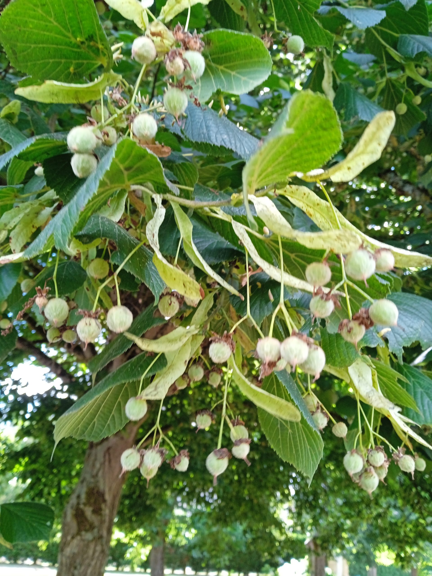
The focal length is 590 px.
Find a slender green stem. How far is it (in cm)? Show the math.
Pixel: (223, 411)
Endpoints: (218, 448), (227, 370)
Size in pixels = sqrt((227 - 218)^2 + (448 - 370)^2) = 79 px
Actual size: about 2.8 cm
Distance = focal length * actual size / size in pixels = 590 * 2.8 / 79 = 20.9 cm
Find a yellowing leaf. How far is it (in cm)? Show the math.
Pixel: (304, 238)
Endpoints: (249, 199), (355, 249)
Size in pixels = sqrt((355 - 249)^2 + (249 - 199)^2) = 117 px
Actual size: about 3.0 cm
Distance = focal length * actual size / size in pixels = 590 * 3.0 / 117 = 15.1 cm
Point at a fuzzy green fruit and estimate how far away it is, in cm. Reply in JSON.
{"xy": [314, 361], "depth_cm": 16.4}
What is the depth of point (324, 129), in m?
0.155
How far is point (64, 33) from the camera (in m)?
0.200
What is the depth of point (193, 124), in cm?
21.1
